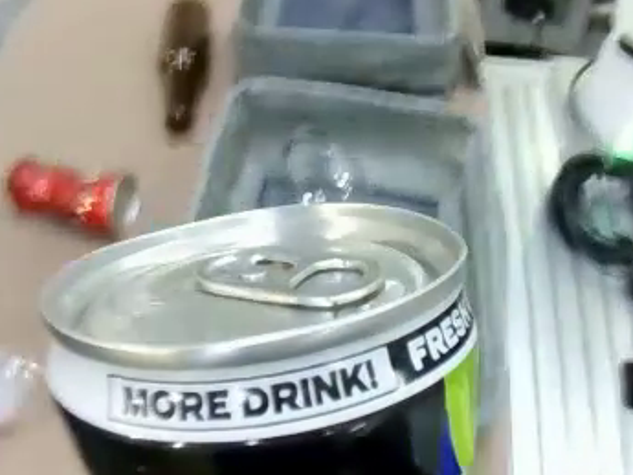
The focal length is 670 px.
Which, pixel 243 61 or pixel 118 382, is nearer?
pixel 118 382

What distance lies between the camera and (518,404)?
2.055 ft

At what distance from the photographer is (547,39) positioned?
6.441 feet

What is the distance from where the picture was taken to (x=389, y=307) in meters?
0.09

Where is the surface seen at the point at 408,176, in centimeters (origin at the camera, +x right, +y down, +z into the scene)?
(8.2, -5.5, 59.1)

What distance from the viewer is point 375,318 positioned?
8.7 cm

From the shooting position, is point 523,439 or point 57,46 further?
point 57,46

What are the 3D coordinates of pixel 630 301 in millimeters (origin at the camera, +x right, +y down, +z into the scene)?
(355, 67, 694)

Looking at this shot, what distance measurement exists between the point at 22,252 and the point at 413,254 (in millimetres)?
548

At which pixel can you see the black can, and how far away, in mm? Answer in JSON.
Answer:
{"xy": [274, 382], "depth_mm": 83}

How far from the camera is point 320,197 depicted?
0.59m

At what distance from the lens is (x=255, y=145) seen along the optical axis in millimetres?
590

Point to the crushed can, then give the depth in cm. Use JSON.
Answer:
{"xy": [72, 191], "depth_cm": 56.9}

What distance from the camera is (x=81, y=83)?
0.71 metres

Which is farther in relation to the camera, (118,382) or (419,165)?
(419,165)

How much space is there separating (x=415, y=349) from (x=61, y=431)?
0.46 m

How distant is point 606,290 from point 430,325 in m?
0.69

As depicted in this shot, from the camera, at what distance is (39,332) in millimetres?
525

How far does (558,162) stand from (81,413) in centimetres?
81.1
